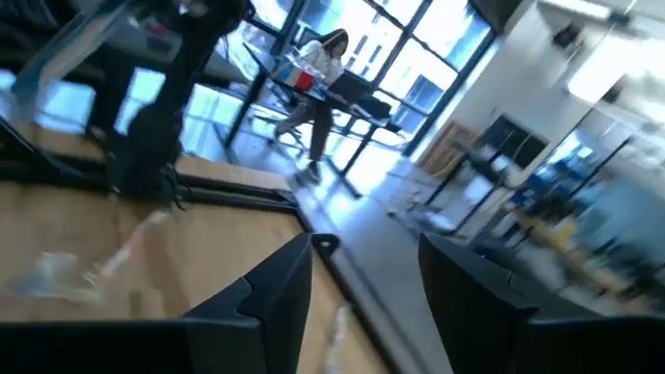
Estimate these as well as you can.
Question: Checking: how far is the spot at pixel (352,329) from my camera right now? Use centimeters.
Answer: 66.0 cm

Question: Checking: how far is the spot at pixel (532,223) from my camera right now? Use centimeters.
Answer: 339.0 cm

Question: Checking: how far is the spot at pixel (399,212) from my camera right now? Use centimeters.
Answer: 375.8 cm

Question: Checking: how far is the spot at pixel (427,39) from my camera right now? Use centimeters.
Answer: 423.6 cm

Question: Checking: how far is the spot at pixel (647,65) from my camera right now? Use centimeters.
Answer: 374.9 cm

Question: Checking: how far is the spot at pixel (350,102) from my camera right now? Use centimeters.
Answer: 283.7 cm

